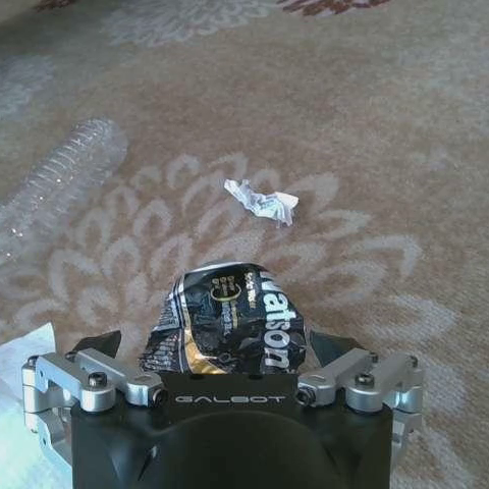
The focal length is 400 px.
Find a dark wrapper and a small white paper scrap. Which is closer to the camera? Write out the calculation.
Dark wrapper: pixel (227, 330), depth ≈ 24.0 cm
Small white paper scrap: pixel (262, 200), depth ≈ 34.8 cm
Comparison: 24.0 < 34.8
Closer to the camera: dark wrapper
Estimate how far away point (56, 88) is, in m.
0.671
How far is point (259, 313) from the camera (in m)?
0.239
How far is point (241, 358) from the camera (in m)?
0.224
